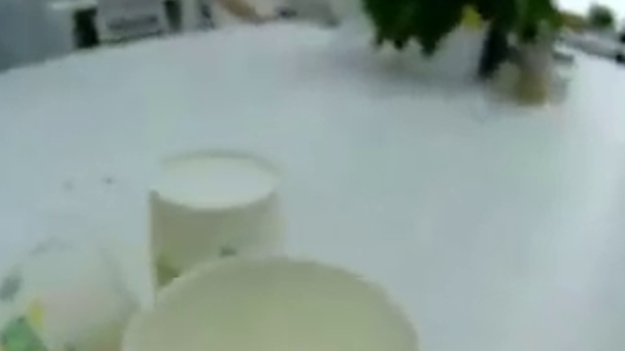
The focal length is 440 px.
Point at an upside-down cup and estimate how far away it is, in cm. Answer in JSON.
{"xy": [215, 213], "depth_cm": 15.0}
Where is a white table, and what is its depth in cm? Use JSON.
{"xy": [550, 180], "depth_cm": 36.5}
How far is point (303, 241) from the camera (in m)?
0.277
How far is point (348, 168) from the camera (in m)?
0.371
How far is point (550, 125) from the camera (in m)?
0.512
